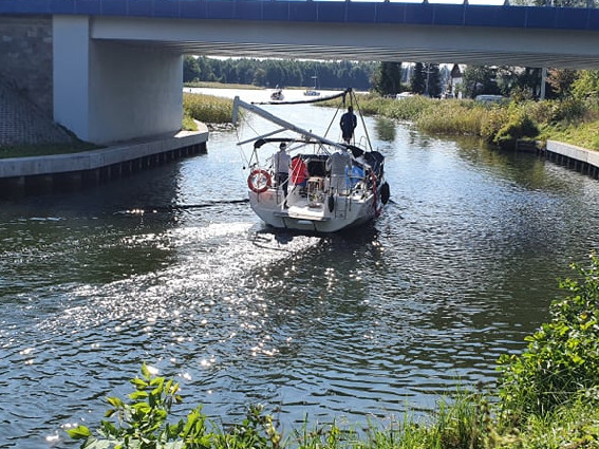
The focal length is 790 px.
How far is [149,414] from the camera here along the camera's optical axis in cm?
615

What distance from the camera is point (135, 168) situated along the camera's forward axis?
1396 inches

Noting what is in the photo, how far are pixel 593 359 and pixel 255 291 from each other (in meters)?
8.91

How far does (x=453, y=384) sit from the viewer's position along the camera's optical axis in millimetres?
12569

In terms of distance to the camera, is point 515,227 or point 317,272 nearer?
point 317,272

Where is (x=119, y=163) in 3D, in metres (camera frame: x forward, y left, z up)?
(33.51, 7.67, 2.62)

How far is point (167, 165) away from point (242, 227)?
53.1 feet

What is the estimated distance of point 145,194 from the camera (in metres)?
29.3

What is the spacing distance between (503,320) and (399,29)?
17772 mm

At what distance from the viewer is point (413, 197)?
31.5 metres

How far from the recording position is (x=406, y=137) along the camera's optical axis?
192 ft

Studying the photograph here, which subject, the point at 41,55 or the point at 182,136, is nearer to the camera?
the point at 41,55

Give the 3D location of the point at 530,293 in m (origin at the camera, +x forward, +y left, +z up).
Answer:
(18.37, -5.31, -1.58)

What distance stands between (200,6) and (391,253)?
14.8 m

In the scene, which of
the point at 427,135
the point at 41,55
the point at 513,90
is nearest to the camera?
the point at 41,55

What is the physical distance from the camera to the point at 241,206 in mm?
27259

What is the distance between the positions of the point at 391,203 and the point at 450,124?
37.8 metres

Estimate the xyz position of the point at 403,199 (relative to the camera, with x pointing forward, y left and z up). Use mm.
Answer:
(30810, -4009, 983)

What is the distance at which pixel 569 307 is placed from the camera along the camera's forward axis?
427 inches

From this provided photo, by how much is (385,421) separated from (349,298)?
21.5 ft

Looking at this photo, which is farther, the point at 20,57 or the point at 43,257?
the point at 20,57

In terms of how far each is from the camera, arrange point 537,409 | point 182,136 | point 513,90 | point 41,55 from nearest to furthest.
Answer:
1. point 537,409
2. point 41,55
3. point 182,136
4. point 513,90

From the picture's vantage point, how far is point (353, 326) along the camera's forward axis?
1535 centimetres
